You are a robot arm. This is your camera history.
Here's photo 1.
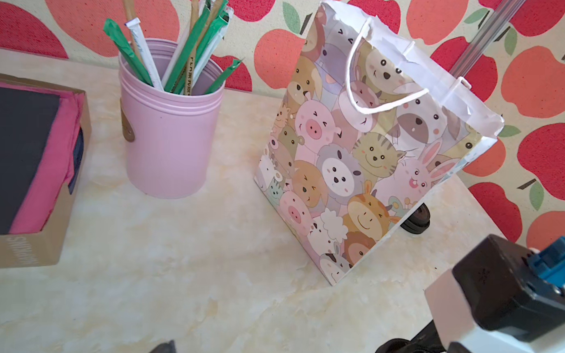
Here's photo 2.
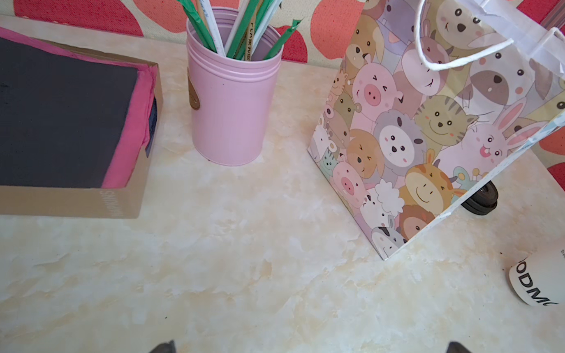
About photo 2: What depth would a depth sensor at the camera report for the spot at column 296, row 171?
Maybe 17.4 inches.
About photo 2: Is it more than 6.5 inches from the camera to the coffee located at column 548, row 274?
yes
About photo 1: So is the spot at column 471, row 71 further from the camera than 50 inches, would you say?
no
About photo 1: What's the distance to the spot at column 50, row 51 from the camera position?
It's about 20.9 inches away.
